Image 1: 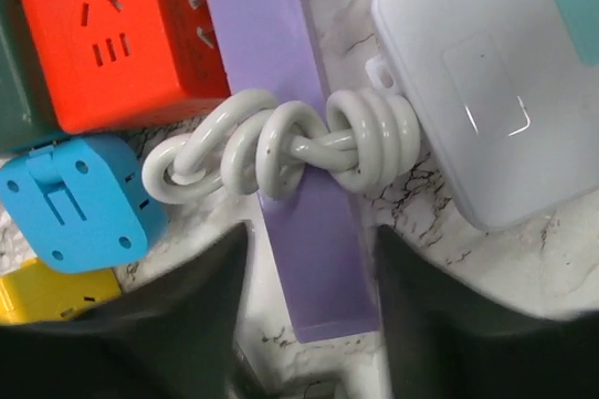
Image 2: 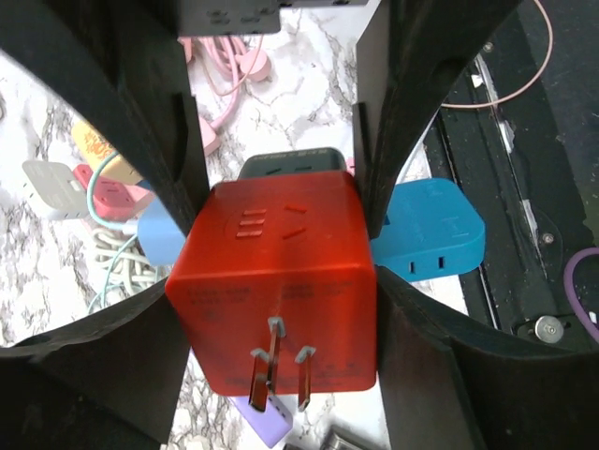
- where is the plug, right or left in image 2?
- Right.
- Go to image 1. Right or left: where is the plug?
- Left.
